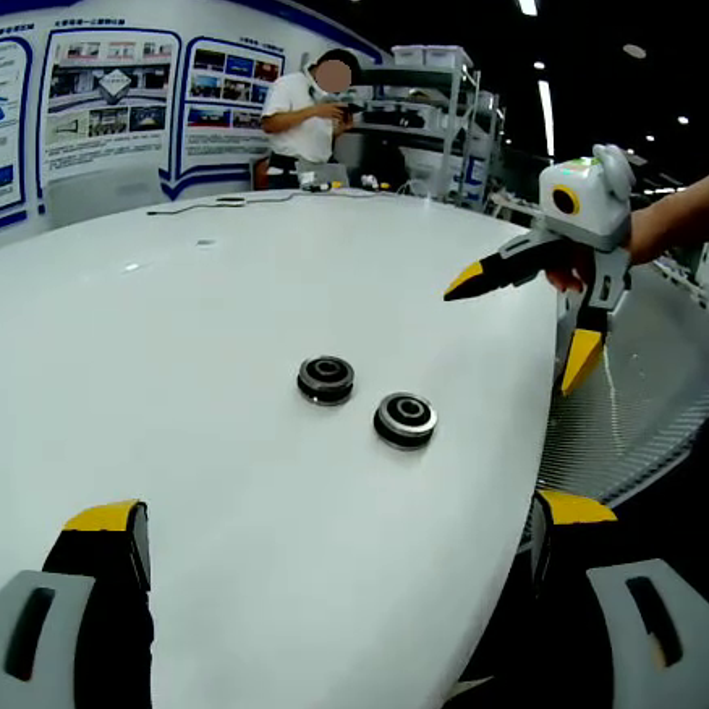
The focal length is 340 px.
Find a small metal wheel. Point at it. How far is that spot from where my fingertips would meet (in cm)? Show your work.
Where the fingertips would meet: at (344, 506), depth ≈ 11.6 cm
Small metal wheel: at (329, 376), depth ≈ 25.5 cm
Ahead = object depth - fingertip depth = 25.5 - 11.6 = 13.9 cm
Right of the fingertips ≈ -0.8 cm
Down from the fingertips ≈ -3.6 cm
Straight-line distance = √(ahead² + right² + down²) = √(13.9² + (-0.8)² + (-3.6)²) = 14.4 cm
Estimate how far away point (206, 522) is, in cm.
16.2
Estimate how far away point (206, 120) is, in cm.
195.7
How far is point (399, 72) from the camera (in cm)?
194.7
